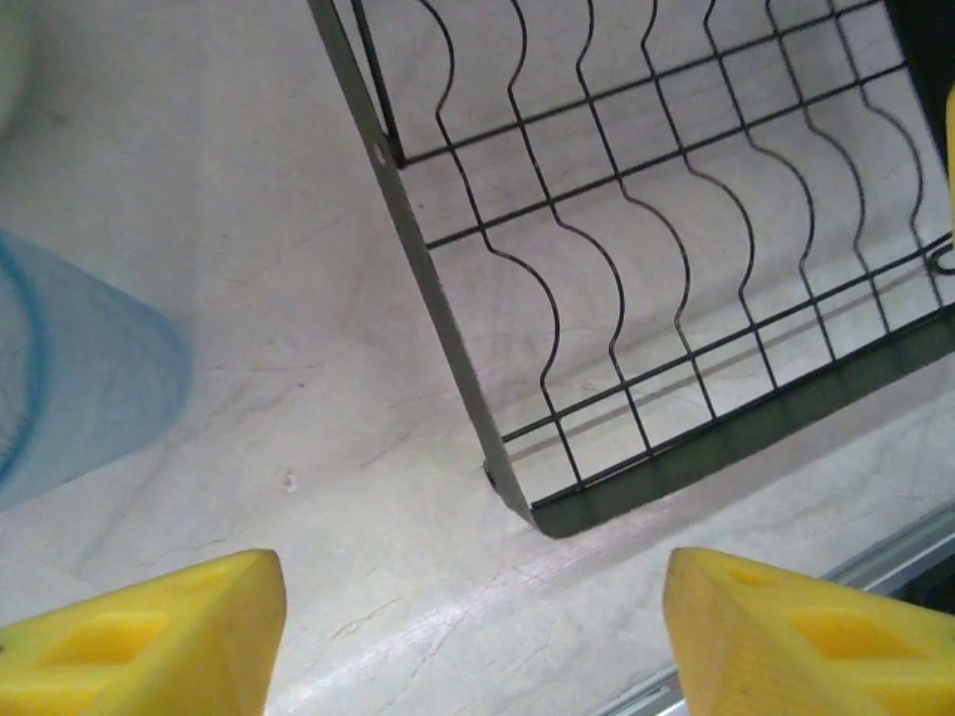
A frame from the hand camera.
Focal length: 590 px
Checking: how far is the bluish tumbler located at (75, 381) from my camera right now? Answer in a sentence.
The camera is separated from the bluish tumbler located at (75, 381) by 247 millimeters.

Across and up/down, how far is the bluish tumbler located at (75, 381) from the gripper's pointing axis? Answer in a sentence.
The in-plane displacement from the gripper axis to the bluish tumbler located at (75, 381) amounts to 168 millimeters to the left and 44 millimeters down.

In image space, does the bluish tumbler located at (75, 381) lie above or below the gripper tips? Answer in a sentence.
The bluish tumbler located at (75, 381) appears above the gripper tips in the shot.

